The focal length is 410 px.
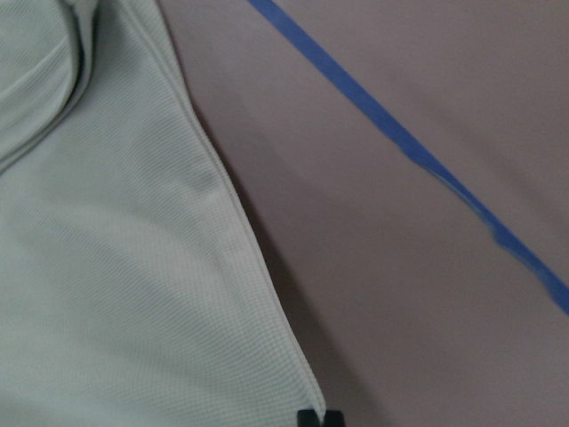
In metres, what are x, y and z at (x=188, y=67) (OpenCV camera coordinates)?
(-0.059, -0.088, 0.248)

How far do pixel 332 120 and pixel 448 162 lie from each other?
0.067 meters

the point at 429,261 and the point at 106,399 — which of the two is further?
the point at 106,399

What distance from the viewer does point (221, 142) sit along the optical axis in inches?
9.68

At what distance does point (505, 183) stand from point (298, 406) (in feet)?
0.502

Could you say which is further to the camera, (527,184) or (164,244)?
(164,244)

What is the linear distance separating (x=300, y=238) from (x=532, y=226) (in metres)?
0.123

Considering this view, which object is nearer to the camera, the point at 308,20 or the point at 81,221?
the point at 308,20

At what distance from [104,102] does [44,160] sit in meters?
0.054

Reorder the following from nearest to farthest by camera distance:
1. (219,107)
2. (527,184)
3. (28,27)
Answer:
(527,184), (219,107), (28,27)

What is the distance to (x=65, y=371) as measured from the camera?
0.875 feet

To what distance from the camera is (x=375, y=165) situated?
0.752 feet

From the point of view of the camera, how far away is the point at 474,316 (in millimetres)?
222

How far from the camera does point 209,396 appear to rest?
217mm

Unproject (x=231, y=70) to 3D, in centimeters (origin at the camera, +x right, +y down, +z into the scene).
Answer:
(-3.2, -8.4, 24.3)

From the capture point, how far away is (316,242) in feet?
0.778

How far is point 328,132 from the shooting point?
0.766 feet

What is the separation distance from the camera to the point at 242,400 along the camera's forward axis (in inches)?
8.02

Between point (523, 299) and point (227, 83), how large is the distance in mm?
204

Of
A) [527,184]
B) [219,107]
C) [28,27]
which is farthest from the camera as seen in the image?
[28,27]

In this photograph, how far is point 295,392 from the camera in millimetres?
182

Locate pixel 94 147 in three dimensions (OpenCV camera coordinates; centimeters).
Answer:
(-11.9, -4.1, 25.7)

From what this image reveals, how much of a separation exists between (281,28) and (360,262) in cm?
14.1
